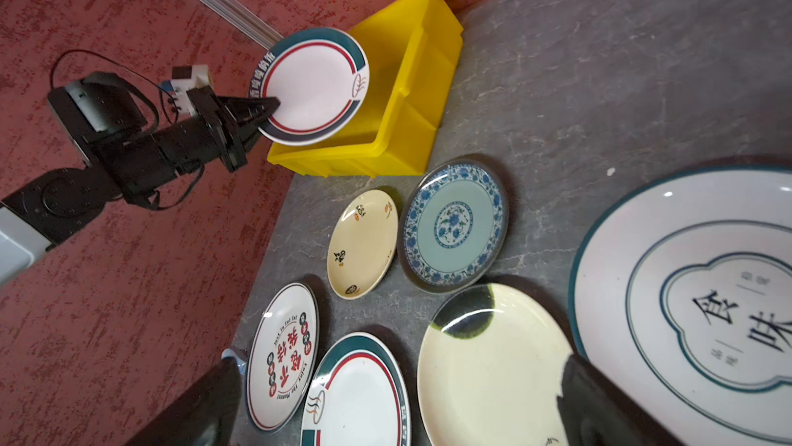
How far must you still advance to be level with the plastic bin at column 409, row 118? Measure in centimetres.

Approximately 35.2 cm

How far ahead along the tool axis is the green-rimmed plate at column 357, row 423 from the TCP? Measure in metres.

Approximately 0.162 m

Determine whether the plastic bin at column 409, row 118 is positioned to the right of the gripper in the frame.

Yes

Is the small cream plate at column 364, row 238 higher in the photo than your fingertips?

Yes

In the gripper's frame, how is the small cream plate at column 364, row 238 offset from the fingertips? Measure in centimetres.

4.3 cm left; 19.7 cm down; 35.3 cm forward

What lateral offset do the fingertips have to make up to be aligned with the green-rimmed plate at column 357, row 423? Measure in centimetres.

4.1 cm left

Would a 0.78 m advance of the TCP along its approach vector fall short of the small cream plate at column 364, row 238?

No

